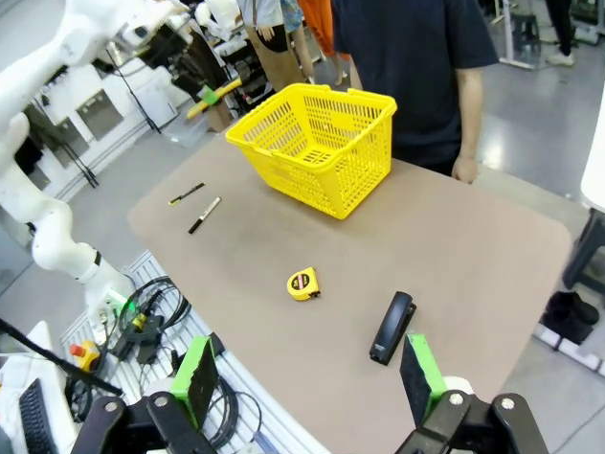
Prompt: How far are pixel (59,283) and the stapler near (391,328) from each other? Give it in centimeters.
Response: 315.5

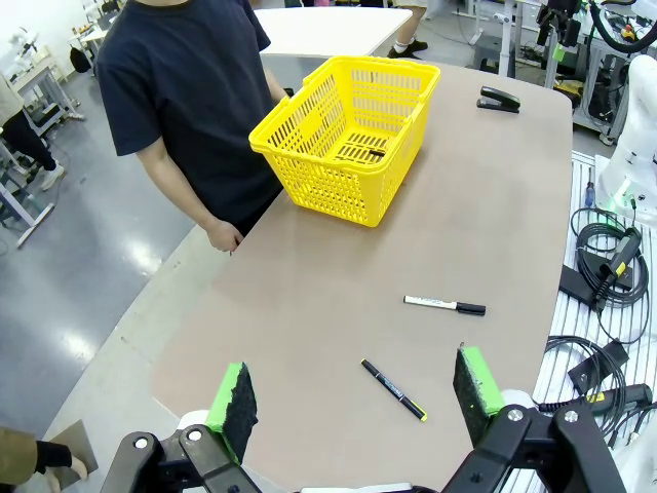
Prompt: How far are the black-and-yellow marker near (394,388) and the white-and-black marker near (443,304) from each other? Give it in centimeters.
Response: 16.3

